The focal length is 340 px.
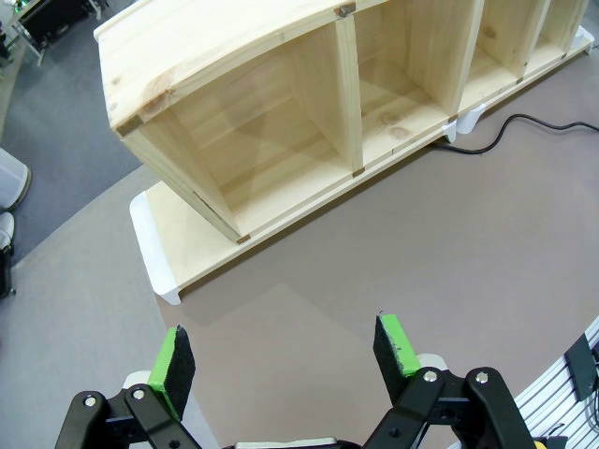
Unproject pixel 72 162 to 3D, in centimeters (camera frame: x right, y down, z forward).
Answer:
(-161.0, -47.8, 200.5)

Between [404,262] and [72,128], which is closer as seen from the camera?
[404,262]

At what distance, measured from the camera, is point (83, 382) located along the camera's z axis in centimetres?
138.8

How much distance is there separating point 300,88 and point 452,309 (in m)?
0.39

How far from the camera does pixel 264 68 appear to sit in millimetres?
464

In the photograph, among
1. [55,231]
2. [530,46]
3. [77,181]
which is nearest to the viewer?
[530,46]

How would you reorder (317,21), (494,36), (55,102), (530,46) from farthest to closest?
(55,102), (494,36), (530,46), (317,21)

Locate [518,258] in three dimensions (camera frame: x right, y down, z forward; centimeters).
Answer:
(33.9, 4.5, 44.7)

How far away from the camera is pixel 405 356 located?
108 millimetres

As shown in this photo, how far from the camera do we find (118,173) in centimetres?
185.8

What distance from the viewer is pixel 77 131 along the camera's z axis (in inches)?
83.36

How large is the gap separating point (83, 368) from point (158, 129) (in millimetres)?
1707

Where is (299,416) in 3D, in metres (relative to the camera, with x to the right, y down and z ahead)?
(0.001, 0.265, 0.431)

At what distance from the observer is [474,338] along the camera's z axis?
1.389 feet

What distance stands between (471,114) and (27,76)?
460.6cm

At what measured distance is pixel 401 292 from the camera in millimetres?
467

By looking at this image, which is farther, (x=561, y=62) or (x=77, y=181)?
(x=77, y=181)

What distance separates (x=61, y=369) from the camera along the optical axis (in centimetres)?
143.3

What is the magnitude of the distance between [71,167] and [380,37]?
2.29m

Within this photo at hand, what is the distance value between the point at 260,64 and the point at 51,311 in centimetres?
191.6

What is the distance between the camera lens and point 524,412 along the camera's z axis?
1.536ft

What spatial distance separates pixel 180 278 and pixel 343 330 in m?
0.25

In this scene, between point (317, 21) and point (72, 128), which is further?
point (72, 128)
